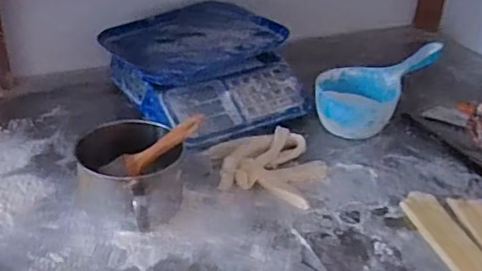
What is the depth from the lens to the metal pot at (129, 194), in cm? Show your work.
Edge pixels: (129, 119), (129, 229)
Actual size across the line of sight ≈ 14.7 cm
Apparent size = 229 - 119 = 110 px
Focal length ≈ 560 px
Depth = focal length × actual size / apparent size = 560 × 14.7 / 110 = 74.8 cm
